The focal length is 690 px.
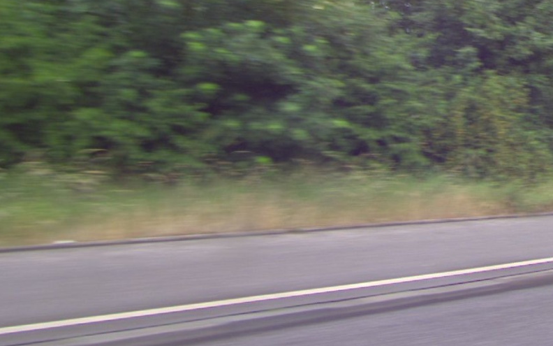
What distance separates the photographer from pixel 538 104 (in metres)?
14.8

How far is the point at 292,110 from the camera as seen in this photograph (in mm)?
10236

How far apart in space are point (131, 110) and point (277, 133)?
2.05 metres

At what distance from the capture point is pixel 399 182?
35.3 feet

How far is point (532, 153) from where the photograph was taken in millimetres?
13568

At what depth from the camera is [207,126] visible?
10755mm

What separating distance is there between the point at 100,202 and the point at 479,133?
7614 millimetres

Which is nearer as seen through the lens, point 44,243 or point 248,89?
point 44,243

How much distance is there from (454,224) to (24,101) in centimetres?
651

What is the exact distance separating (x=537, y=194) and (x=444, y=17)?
4836 mm

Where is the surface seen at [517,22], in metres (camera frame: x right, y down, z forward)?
(5.06, -3.08, 13.84)

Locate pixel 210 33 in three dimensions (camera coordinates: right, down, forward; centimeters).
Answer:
(-92, -196, 1050)

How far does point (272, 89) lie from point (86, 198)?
13.2ft

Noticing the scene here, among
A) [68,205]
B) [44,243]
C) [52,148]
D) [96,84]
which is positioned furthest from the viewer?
[96,84]

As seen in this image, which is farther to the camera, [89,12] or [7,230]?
[89,12]

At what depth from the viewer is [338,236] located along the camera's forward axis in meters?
8.56

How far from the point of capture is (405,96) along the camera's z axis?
13642 mm

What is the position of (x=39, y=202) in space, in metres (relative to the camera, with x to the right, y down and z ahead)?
(-2.65, 0.32, 8.79)

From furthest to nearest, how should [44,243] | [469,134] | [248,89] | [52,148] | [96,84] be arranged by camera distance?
[469,134] → [248,89] → [96,84] → [52,148] → [44,243]

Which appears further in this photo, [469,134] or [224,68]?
[469,134]

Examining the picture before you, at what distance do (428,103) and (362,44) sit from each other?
242 centimetres

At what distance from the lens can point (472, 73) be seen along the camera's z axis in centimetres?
1474

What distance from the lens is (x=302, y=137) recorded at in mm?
11227
